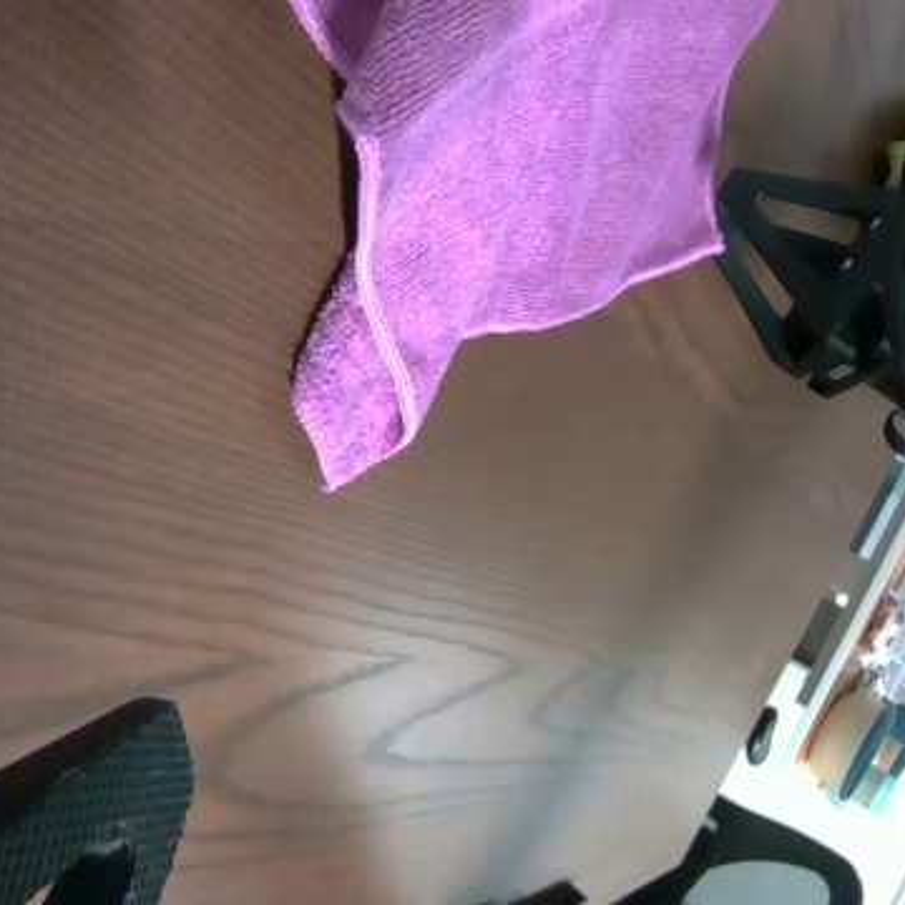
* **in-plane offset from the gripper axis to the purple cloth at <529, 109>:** left: 0.8 cm, up: 5.6 cm
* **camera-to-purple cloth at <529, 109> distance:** 27.2 cm
